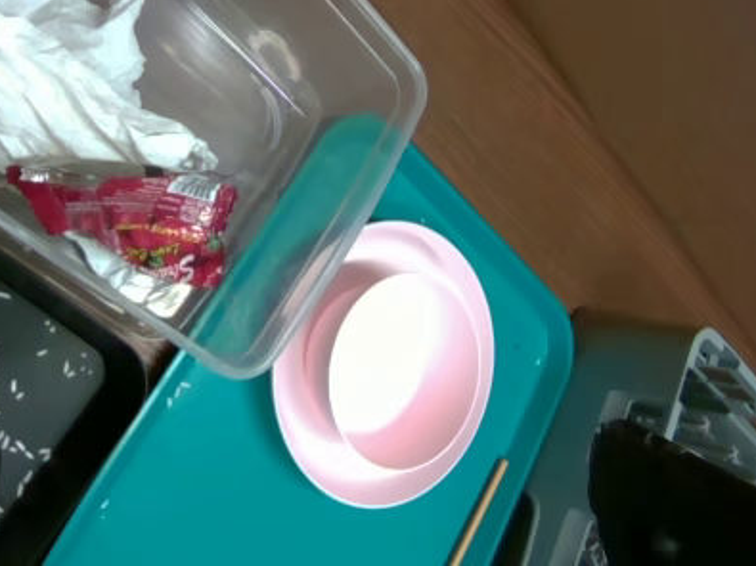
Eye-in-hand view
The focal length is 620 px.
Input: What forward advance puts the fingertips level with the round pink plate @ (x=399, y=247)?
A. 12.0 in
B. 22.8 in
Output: A
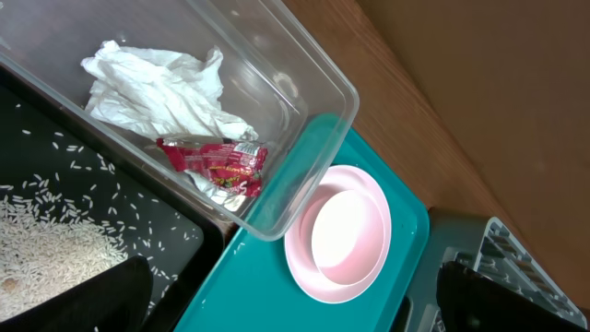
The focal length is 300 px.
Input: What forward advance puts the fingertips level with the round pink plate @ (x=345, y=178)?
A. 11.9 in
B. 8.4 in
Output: A
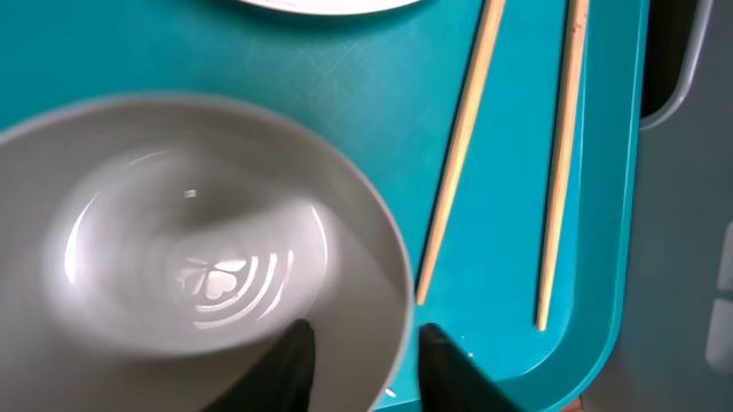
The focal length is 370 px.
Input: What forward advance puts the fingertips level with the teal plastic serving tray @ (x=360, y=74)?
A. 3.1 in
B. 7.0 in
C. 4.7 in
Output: A
